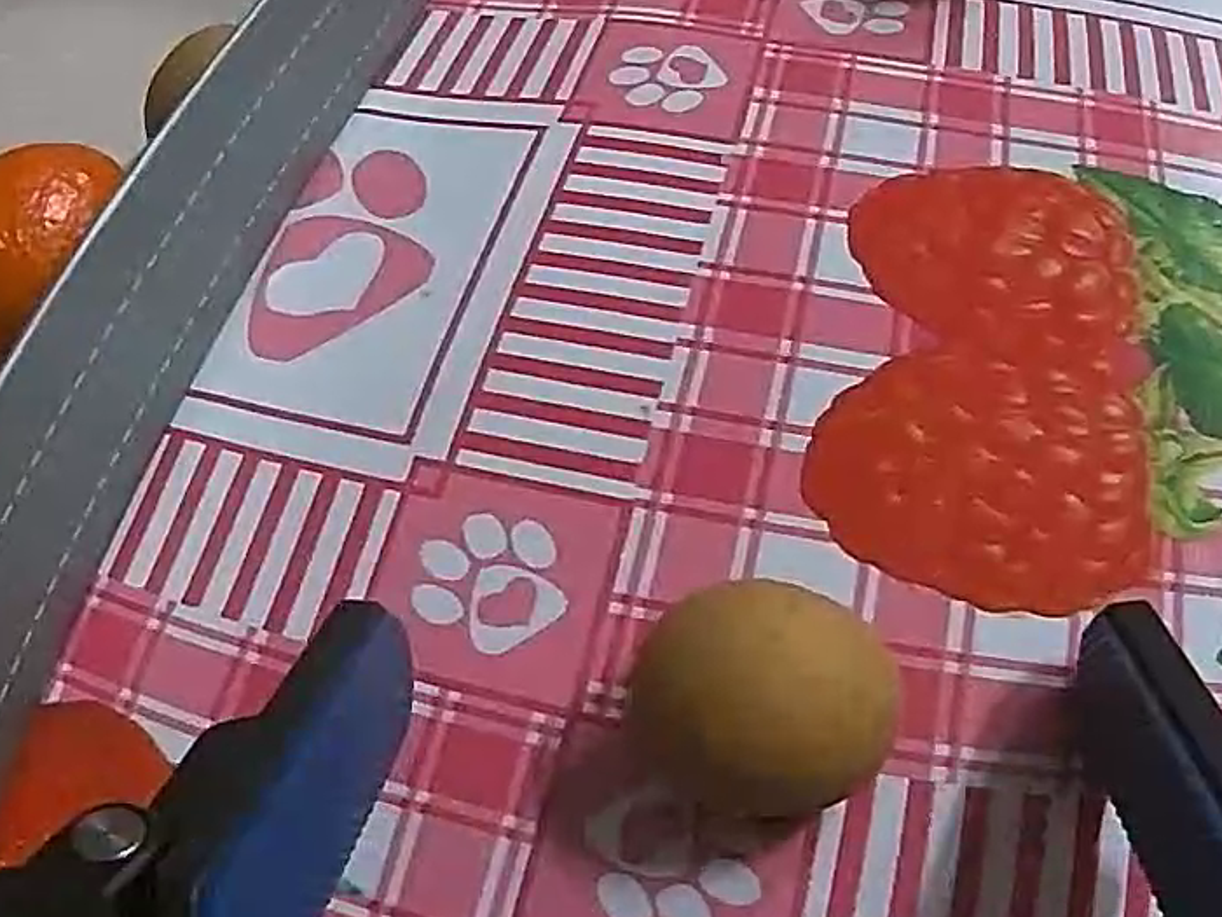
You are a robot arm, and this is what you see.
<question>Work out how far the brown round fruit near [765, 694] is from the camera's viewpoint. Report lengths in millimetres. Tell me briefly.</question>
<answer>The brown round fruit near [765, 694] lies at roughly 97 millimeters from the camera.</answer>
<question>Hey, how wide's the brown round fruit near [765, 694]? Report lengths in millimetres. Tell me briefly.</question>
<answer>Side to side, the width of the brown round fruit near [765, 694] is about 27 millimeters.</answer>
